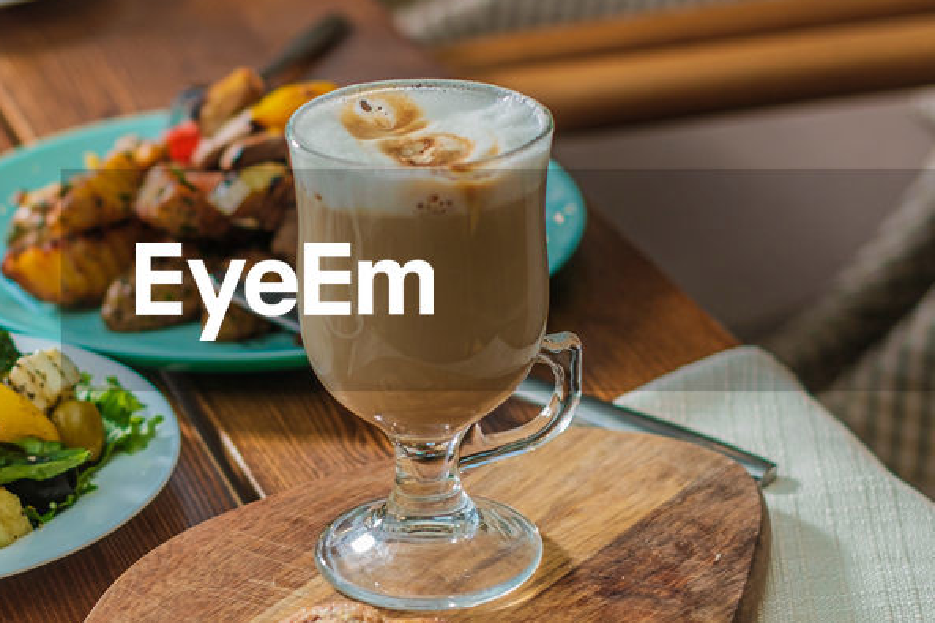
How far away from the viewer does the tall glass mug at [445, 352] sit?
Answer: roughly 90.7 centimeters
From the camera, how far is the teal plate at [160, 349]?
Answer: roughly 107.3 centimeters
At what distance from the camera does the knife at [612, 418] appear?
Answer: roughly 101.7 centimeters
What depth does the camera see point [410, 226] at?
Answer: roughly 89.6 centimeters
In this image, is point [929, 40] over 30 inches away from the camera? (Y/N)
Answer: Y
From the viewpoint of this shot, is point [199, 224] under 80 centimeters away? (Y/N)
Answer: N
